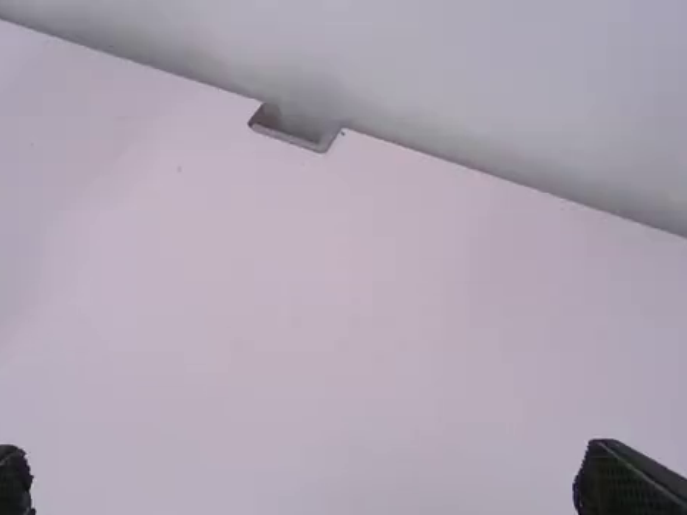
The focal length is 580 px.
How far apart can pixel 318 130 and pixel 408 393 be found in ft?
0.779

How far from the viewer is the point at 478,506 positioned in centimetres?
28.0

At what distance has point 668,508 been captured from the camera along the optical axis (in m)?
0.074

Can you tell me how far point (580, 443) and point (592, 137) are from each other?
196mm

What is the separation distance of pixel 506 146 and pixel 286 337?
0.211m

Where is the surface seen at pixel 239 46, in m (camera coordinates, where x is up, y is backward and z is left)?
(0.163, -0.442, 0.081)

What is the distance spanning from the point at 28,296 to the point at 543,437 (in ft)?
0.988

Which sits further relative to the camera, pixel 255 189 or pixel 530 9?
pixel 255 189

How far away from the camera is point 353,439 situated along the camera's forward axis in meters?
0.296

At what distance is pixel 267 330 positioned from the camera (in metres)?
0.329

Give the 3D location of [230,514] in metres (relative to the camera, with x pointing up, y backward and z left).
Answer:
(-0.123, -0.270, 0.054)

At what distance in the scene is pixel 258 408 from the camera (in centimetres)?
30.2

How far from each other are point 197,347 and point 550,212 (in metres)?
0.244

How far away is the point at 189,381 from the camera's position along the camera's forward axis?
0.308 metres

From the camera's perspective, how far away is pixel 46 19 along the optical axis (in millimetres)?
506

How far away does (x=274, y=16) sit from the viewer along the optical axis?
0.411 metres

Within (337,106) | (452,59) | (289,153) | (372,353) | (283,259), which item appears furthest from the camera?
(337,106)

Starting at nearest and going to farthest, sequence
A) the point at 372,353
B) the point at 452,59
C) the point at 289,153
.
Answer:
the point at 372,353 → the point at 452,59 → the point at 289,153

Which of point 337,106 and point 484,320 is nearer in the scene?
point 484,320

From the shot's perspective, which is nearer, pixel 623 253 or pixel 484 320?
pixel 484 320

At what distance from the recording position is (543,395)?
31.6 cm

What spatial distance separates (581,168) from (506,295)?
0.117m

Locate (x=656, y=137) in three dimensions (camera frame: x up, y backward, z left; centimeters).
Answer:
(7.3, -36.6, -19.2)
